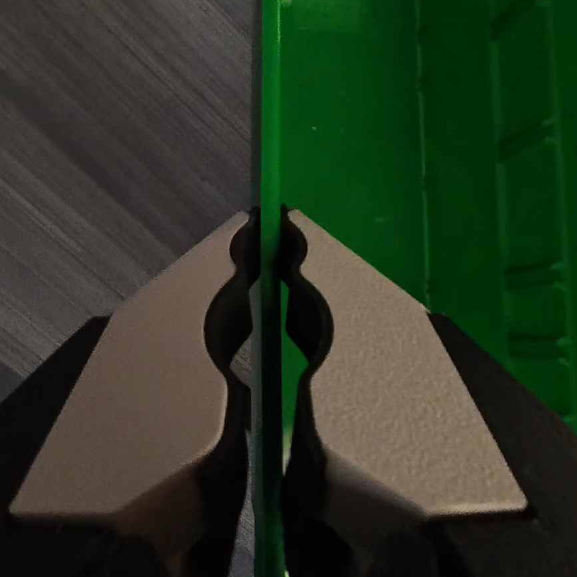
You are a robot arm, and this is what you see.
### is the spot at 332,474 further away than 5 cm from cam
Yes.

### Which object has the greater depth, the spot at 421,390 or the spot at 63,146?
The spot at 63,146.

### I'd like the distance from the camera to the spot at 499,27.
19.6 cm.

### Pick the nearer of the spot at 50,80 and the spot at 449,326.
The spot at 449,326.

### Compute the depth of the spot at 15,404 in camera coordinates.
7.9 cm.

### What is the true 3D distance from the spot at 15,404 to the spot at 50,80?
129.3 cm.

